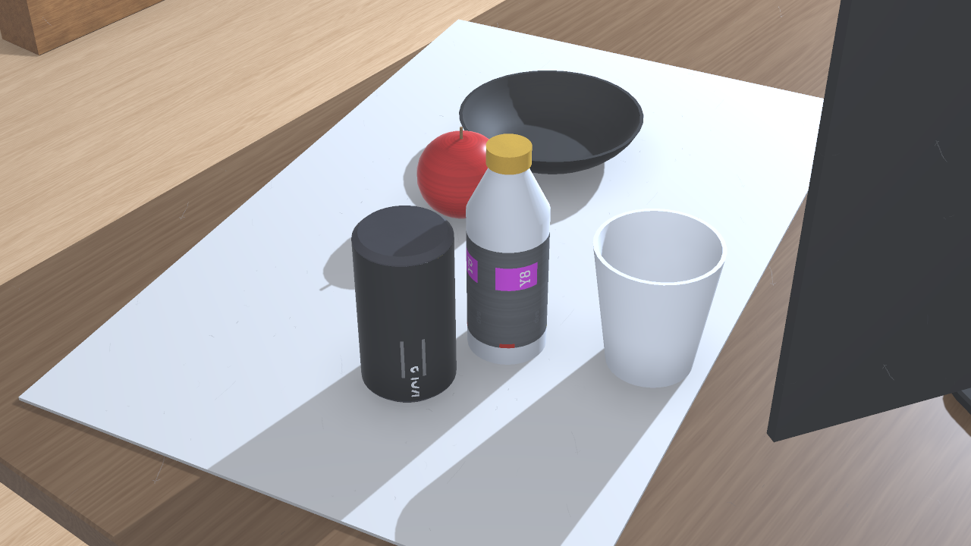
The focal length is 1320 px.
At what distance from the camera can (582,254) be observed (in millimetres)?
1033

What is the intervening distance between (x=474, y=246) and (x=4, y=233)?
1.600 m

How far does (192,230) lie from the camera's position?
1065 mm

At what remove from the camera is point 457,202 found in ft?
3.404

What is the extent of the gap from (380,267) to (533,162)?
0.948ft

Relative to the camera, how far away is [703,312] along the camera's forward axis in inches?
34.33

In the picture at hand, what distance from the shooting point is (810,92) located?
49.24 inches

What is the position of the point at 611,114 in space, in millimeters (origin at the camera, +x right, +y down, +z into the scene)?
(113, -142, 1175)

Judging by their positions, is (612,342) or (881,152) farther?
(612,342)

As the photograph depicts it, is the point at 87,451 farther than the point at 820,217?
Yes

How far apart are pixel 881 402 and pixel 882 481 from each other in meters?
0.098

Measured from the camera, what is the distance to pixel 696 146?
116.5 cm

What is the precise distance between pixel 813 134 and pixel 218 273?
542mm

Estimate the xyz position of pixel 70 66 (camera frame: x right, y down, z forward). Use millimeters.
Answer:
(-865, -431, 2750)

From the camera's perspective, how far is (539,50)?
1.315 m

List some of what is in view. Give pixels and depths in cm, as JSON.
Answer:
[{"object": "bottle", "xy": [507, 256], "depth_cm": 87.1}, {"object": "cup", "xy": [652, 312], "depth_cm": 85.5}]

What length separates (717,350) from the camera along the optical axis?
0.938 meters

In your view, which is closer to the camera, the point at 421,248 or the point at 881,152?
the point at 881,152
